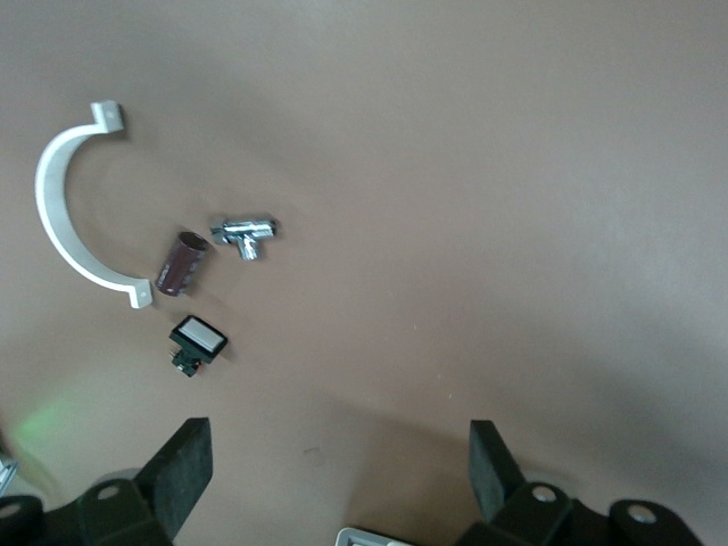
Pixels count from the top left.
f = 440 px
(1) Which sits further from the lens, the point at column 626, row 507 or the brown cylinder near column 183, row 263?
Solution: brown cylinder near column 183, row 263
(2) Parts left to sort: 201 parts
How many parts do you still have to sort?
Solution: 201 parts
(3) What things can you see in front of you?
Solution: I can see a white curved bracket, a brown cylinder, a shiny metal T-shaped fitting, a black part with a white face, and parts of other objects at the bottom edge.
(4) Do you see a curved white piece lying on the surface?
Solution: Yes, a C-shaped white piece is lying on the surface.
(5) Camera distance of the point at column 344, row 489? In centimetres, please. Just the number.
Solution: 51.7
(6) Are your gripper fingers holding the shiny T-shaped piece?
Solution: No, they aren't.
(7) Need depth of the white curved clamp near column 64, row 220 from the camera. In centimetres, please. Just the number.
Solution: 44.8
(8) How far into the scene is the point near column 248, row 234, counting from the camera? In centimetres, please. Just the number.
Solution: 40.9
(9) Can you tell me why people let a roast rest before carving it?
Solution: Resting lets the juices settle back into the meat, so less runs out when it is cut.
